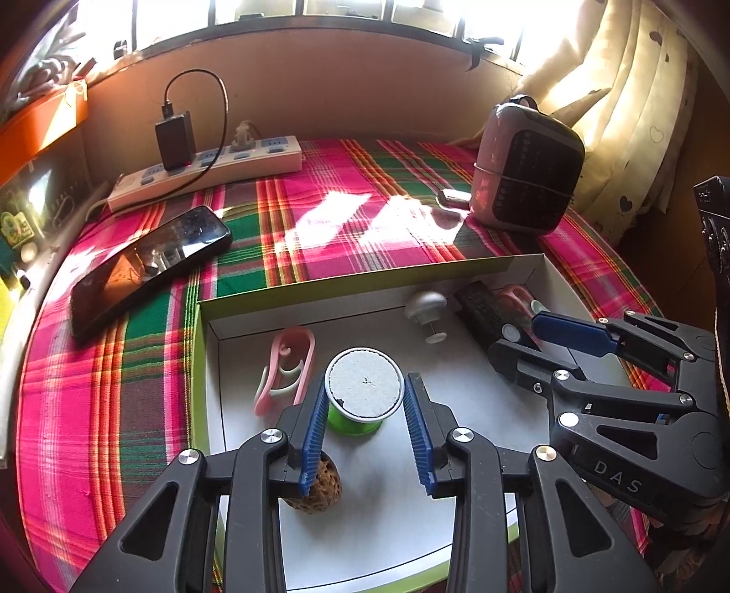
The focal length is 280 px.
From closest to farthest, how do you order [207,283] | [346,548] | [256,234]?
[346,548] → [207,283] → [256,234]

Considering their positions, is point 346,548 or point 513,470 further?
point 346,548

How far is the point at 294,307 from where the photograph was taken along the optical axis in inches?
5.84

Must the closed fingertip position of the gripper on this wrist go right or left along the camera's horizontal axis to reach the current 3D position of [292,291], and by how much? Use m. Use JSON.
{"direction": "left", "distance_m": 0.037}

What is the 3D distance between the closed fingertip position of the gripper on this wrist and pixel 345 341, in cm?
3.5

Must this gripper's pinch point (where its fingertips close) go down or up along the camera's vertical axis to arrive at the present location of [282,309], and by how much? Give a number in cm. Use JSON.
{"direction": "up", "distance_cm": 3.5}

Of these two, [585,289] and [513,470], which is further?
[585,289]

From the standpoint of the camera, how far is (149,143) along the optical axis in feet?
0.972

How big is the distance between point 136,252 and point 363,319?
0.200 metres

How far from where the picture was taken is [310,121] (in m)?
0.375

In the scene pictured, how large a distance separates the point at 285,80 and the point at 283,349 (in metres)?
0.418

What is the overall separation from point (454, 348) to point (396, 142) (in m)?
0.383

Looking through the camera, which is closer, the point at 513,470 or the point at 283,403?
the point at 513,470

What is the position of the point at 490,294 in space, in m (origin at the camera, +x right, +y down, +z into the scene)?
(0.080, -0.010, 0.166)

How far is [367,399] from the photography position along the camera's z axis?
0.107 meters

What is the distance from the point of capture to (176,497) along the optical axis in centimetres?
5.1

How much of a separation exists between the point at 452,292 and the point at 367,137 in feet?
1.184

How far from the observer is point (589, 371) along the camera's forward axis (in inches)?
6.00

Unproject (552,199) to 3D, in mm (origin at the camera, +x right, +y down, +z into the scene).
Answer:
(186, -111, 219)

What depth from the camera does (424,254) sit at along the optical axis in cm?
21.9

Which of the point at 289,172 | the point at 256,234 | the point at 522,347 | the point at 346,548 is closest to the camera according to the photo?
the point at 346,548

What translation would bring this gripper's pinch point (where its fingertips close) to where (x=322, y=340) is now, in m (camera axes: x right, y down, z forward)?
(-0.024, -0.017, 0.027)

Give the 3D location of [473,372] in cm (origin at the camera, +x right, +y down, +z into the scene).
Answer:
(6.4, 3.7, 15.5)

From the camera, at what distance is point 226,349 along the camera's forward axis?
0.480 ft

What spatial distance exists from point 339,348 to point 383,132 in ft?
1.394

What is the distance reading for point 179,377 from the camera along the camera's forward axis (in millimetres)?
133

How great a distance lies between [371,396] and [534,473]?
68 millimetres
